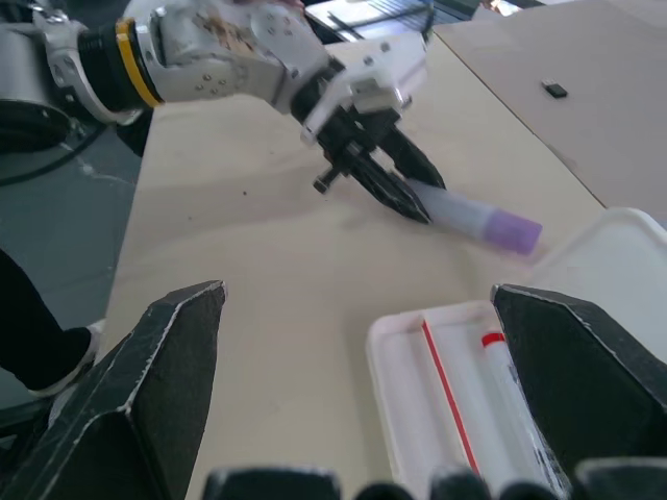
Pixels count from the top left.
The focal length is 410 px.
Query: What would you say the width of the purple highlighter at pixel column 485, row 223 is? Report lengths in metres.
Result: 0.026 m.
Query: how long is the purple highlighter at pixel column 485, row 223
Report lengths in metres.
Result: 0.088 m.
